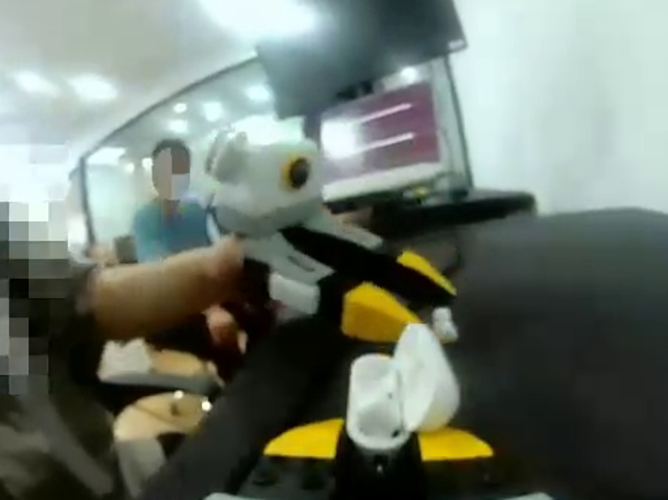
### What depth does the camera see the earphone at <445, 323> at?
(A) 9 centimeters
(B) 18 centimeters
(B) 18 centimeters

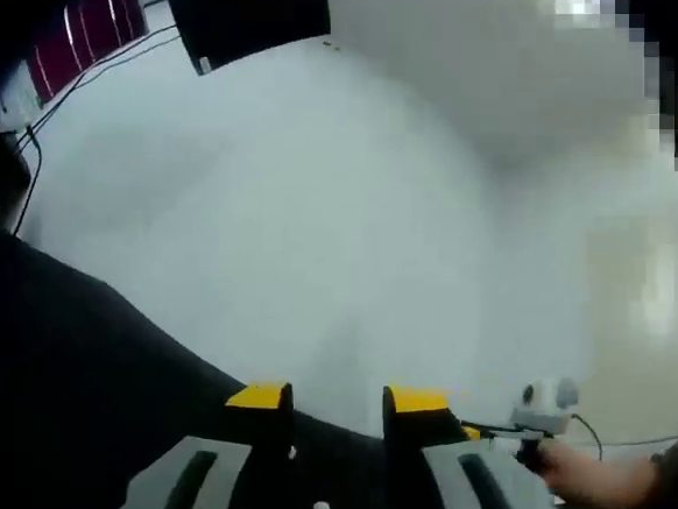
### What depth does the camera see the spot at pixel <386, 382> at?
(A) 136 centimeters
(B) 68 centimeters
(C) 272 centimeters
(B) 68 centimeters

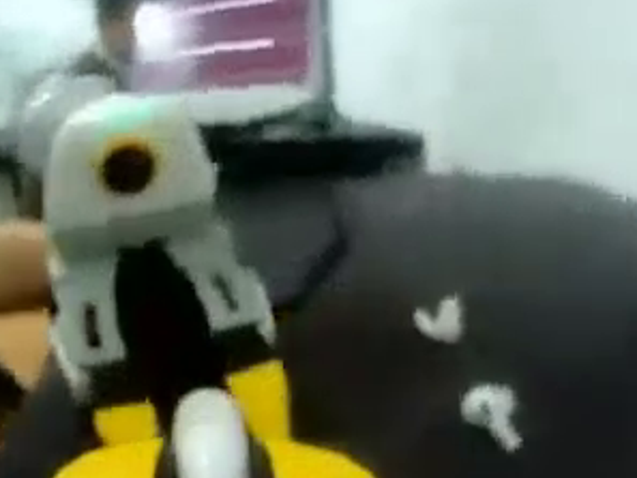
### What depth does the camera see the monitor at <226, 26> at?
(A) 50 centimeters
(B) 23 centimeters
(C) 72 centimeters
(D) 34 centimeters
(C) 72 centimeters

